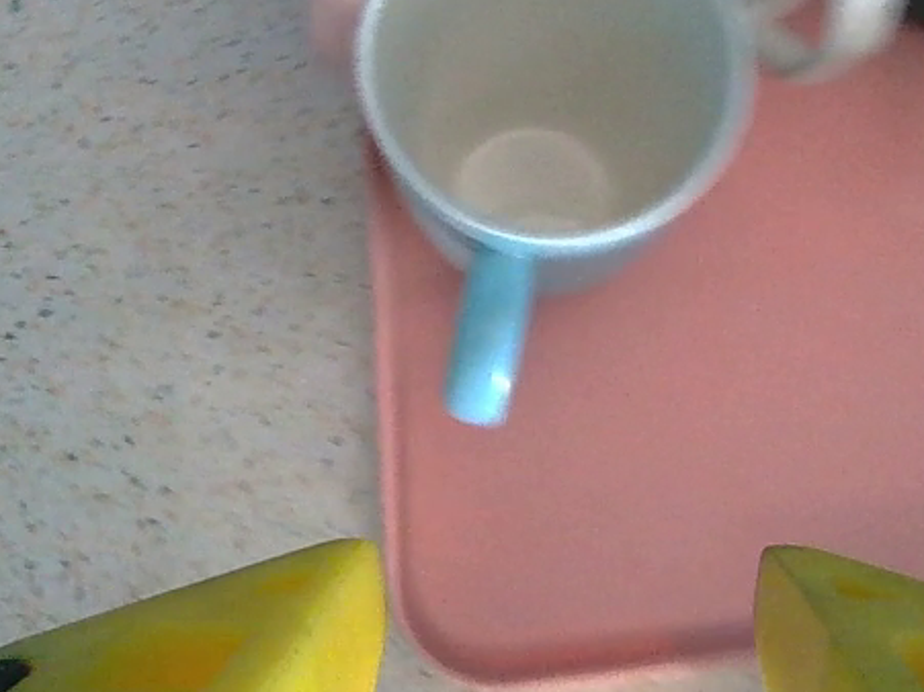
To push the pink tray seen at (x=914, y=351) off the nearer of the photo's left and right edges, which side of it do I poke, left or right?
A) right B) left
B

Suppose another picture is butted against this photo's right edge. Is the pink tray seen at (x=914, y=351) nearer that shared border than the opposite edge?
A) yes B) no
A

